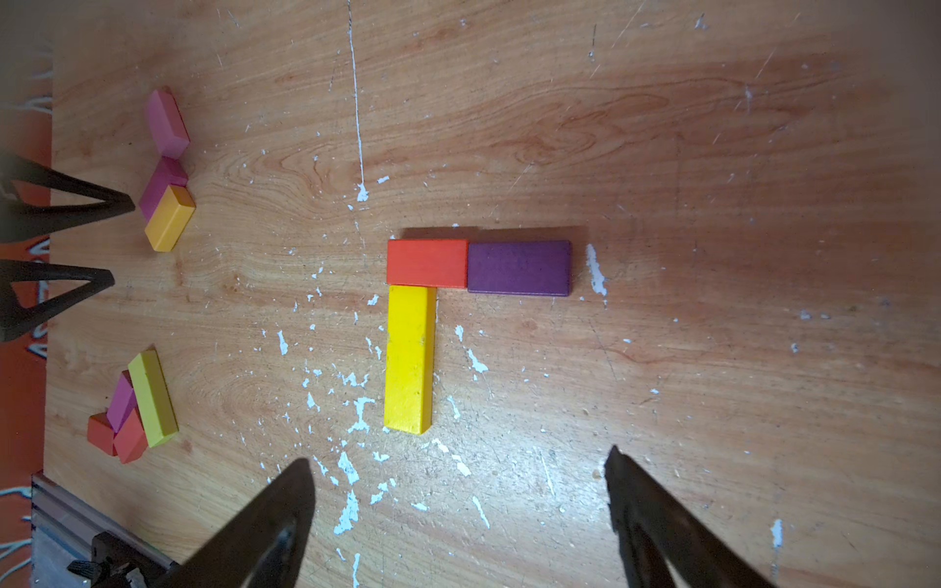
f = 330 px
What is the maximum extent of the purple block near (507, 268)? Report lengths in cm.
~5.9 centimetres

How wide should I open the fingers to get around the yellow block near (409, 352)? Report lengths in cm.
~3.2 centimetres

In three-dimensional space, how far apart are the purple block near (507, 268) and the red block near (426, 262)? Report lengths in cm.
~5.5 centimetres

